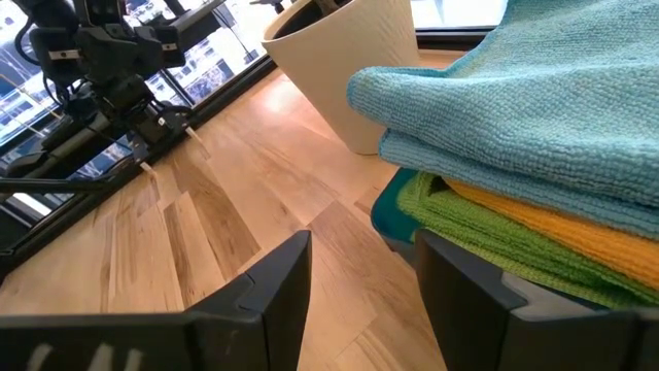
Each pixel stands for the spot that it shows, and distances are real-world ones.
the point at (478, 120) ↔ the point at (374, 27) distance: 6.4 inches
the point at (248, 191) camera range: 15.8 inches
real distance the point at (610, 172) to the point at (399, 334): 5.8 inches
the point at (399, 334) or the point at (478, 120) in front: the point at (478, 120)
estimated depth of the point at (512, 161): 4.3 inches
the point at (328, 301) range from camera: 9.4 inches
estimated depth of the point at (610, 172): 3.6 inches
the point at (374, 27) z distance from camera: 9.7 inches
